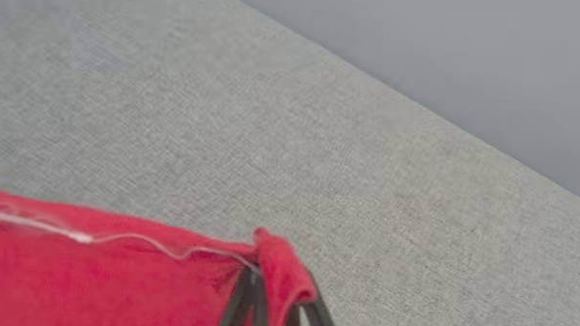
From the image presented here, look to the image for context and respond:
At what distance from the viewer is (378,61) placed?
566 mm

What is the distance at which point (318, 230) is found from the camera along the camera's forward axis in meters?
0.249

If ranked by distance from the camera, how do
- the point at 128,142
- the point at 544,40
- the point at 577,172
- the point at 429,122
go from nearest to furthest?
the point at 128,142 < the point at 429,122 < the point at 544,40 < the point at 577,172

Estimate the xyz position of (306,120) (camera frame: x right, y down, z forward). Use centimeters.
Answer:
(0.9, -2.5, 29.6)

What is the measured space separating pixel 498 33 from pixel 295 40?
23.3 cm

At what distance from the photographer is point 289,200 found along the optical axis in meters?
0.256

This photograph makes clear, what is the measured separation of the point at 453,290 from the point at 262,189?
0.112 metres

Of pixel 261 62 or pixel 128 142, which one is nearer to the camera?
pixel 128 142

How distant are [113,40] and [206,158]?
10.5 centimetres

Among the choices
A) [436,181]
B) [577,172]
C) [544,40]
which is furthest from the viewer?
[577,172]

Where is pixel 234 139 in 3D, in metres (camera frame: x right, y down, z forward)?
(-0.032, -0.013, 0.273)

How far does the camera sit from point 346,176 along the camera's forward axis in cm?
27.6

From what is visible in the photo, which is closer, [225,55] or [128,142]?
[128,142]

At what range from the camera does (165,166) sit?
25.3cm

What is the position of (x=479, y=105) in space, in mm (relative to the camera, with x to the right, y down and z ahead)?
(197, -58, 527)

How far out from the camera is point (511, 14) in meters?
0.456

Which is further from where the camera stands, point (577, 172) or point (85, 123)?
point (577, 172)

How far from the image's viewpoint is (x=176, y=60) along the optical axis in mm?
300

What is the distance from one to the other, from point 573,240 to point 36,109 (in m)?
0.318

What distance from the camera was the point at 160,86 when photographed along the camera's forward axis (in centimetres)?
28.5

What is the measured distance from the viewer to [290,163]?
0.891 ft

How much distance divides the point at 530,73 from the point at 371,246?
318 millimetres
